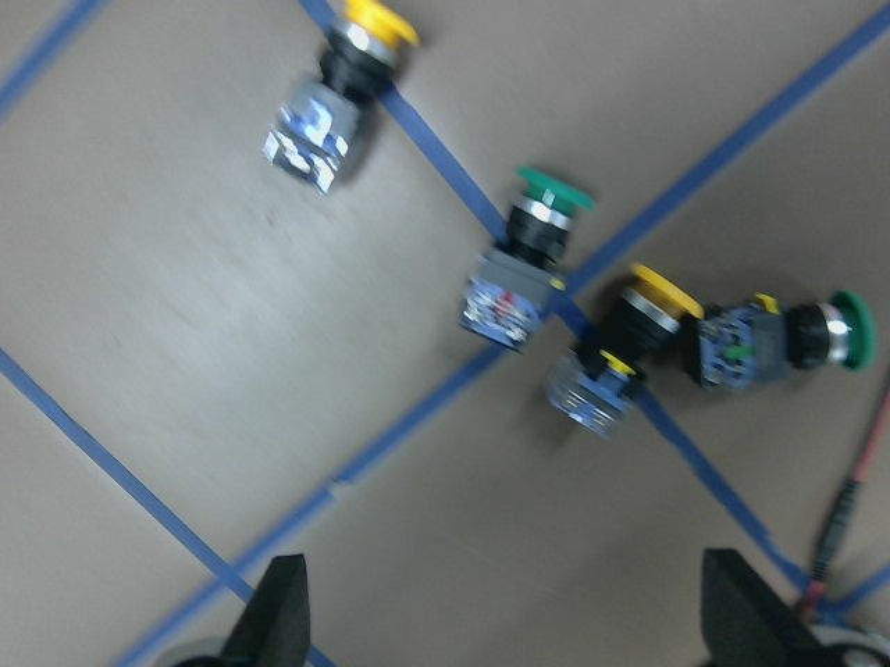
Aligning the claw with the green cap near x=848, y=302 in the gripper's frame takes 0.17 m to the right and 0.06 m up.
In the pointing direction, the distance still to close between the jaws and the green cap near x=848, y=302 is 0.15 m.
